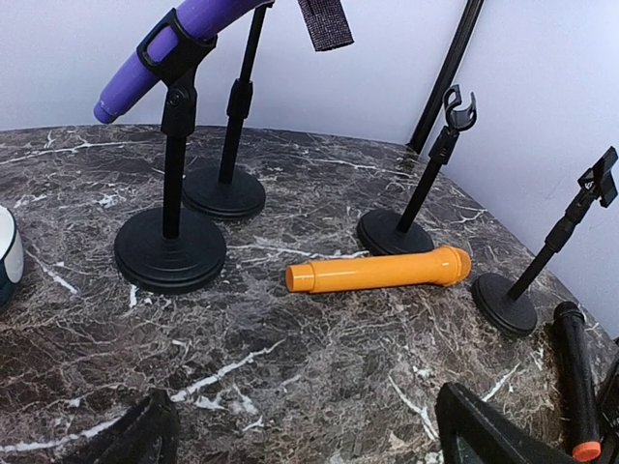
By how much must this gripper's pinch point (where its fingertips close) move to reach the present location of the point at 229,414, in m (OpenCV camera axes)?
(-0.052, 0.072, 0.112)

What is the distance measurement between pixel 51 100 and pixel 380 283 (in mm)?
608

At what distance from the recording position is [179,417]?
0.191 m

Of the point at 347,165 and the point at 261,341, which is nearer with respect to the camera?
the point at 261,341

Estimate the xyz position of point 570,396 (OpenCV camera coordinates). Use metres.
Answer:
(0.313, 0.190, 0.265)

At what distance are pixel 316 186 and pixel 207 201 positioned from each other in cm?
19.1

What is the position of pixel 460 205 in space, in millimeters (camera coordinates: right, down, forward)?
(324, -57, 622)

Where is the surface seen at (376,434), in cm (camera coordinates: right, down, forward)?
(5.7, 15.3, 21.7)

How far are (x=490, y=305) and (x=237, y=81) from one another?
392 millimetres

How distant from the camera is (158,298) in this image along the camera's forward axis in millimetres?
264

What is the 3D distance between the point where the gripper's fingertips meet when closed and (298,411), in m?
0.148

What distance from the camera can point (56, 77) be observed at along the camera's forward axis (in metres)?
0.421

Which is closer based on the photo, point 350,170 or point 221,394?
point 221,394

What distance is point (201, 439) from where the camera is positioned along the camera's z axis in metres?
0.184

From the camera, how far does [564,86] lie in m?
0.506

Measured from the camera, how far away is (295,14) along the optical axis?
0.542 meters

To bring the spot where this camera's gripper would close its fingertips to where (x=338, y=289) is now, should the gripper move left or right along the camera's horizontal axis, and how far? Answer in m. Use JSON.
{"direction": "right", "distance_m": 0.034}

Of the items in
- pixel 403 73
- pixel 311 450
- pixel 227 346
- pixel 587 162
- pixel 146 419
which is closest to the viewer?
pixel 146 419

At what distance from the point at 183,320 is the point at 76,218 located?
0.178 metres

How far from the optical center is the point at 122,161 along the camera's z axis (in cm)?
41.4

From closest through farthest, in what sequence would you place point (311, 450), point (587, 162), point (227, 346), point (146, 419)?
point (146, 419)
point (311, 450)
point (227, 346)
point (587, 162)

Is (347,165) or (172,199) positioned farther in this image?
(347,165)

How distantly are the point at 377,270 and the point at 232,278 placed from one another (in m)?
0.145

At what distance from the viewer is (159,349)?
227 millimetres

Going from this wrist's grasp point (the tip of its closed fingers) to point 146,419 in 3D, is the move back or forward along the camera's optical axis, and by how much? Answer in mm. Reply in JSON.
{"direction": "back", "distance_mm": 20}

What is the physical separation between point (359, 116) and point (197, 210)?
1.755ft

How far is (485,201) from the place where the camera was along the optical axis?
728mm
